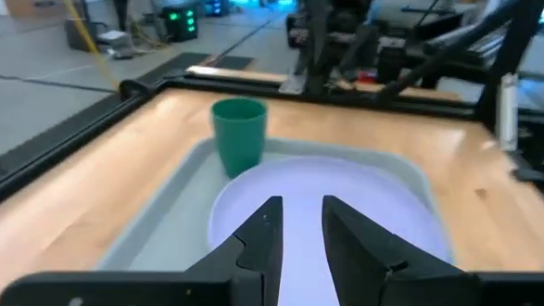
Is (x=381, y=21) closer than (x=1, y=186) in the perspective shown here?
No

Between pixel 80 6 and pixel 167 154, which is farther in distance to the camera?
pixel 80 6

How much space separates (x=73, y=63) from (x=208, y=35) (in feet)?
6.478

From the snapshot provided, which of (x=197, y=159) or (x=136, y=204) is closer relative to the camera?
(x=136, y=204)

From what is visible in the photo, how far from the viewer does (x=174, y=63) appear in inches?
147.34

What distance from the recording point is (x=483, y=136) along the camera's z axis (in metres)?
0.595

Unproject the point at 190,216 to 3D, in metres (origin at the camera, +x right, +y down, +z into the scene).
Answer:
(-0.104, 0.081, 0.381)

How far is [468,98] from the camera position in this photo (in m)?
0.727

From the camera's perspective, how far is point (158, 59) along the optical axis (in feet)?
12.863

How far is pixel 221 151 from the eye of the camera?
0.426 m

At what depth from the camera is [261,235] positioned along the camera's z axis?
73 millimetres

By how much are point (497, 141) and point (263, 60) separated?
11.159 ft

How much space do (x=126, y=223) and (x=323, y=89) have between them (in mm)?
505

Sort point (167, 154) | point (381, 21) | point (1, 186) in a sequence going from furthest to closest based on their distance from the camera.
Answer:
point (381, 21), point (167, 154), point (1, 186)

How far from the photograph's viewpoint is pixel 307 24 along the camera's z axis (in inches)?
18.13

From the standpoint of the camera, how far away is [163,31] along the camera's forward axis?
4.747m

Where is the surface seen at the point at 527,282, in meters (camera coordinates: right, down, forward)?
(0.030, 0.015, 0.034)

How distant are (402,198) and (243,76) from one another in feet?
1.859

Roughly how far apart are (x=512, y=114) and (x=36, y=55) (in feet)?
16.751

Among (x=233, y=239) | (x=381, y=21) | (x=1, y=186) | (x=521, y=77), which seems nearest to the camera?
(x=233, y=239)

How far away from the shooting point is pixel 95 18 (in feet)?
15.766

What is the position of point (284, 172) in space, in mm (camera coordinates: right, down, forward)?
(19, 28, 436)

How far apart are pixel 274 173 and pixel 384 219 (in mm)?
158
